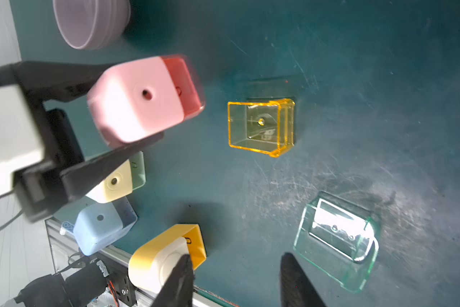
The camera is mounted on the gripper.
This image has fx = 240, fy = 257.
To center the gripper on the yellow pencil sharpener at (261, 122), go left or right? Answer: right
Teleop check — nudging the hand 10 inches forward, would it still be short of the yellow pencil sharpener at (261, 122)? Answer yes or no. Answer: no
